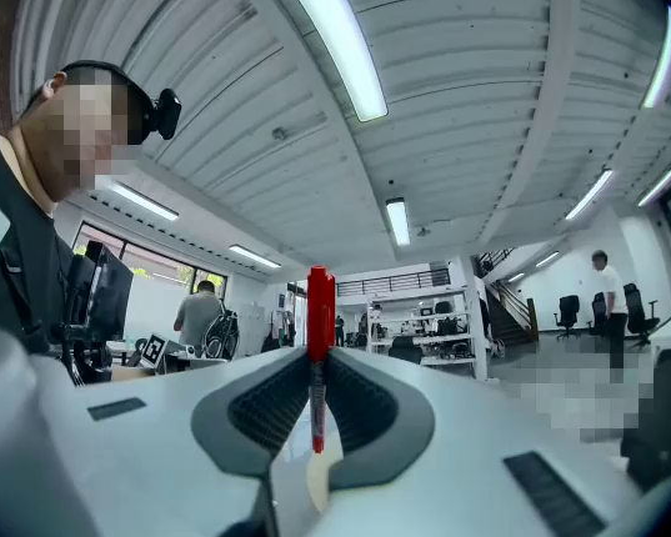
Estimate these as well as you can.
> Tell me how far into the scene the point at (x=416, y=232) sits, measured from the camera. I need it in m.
3.20 m.
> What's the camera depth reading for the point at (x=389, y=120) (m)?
1.29 m.
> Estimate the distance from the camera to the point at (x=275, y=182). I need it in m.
1.94 m.
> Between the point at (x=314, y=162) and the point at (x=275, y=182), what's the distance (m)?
0.53 m.
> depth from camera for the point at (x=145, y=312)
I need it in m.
2.57 m.
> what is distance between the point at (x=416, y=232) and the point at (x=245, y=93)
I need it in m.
3.13 m.
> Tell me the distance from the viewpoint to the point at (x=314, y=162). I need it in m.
1.71 m.
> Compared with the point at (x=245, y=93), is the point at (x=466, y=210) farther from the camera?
Yes.
